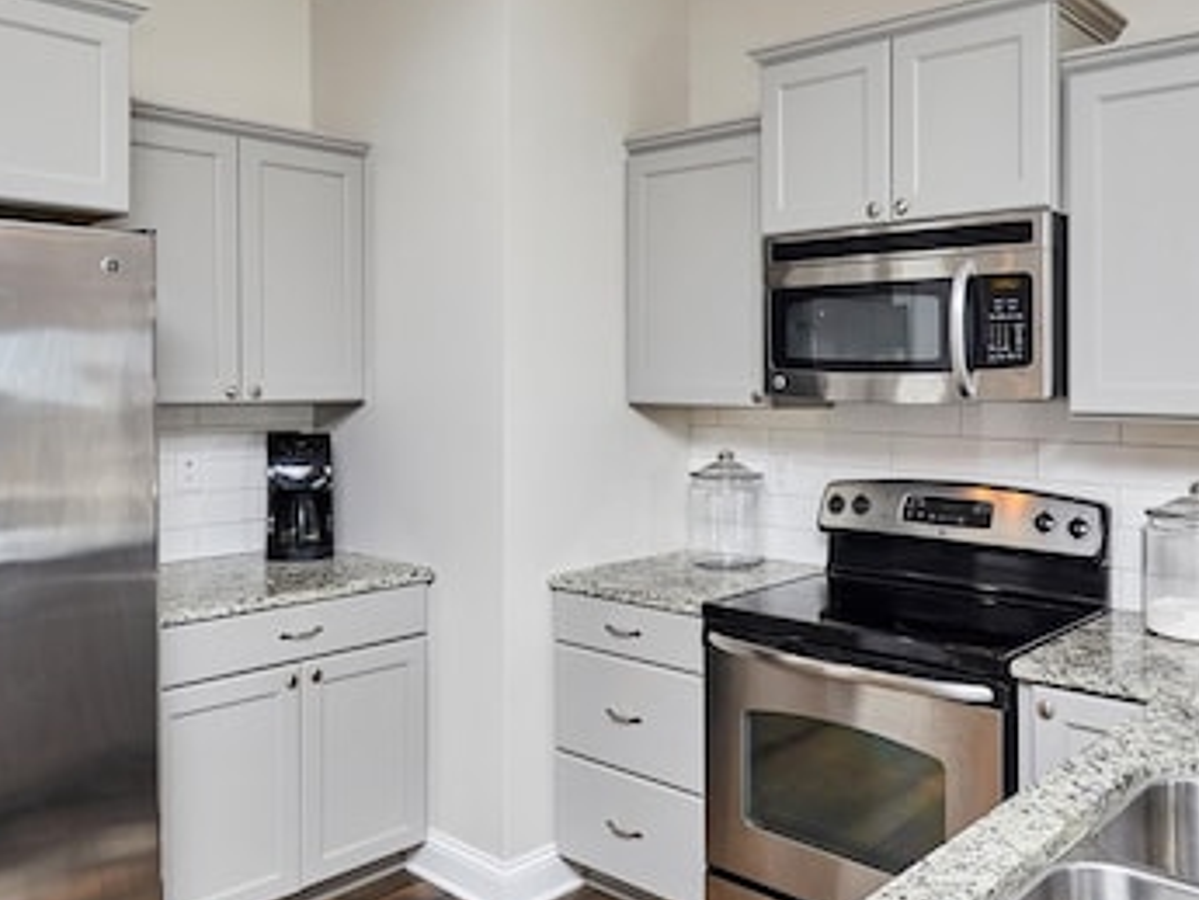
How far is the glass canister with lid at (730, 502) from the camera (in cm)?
339.3
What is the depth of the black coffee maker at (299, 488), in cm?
335.7
